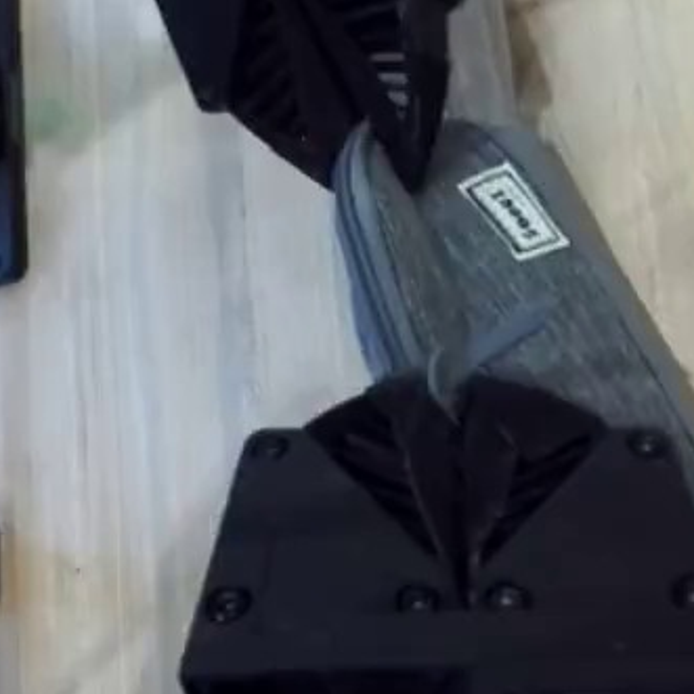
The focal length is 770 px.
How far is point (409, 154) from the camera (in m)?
0.24
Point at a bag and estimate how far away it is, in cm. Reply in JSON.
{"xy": [581, 332], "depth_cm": 22.4}
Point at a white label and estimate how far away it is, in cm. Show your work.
Pixel: (512, 212)
Edge pixels: (481, 172), (546, 252)
Apparent size = √((546 - 481)² + (252 - 172)²) = 103 px
Physical size ≈ 3.2 cm
Depth = focal length · physical size / apparent size = 770 · 3.2 / 103 = 23.9 cm
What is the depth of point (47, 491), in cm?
39.6
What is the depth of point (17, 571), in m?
0.40
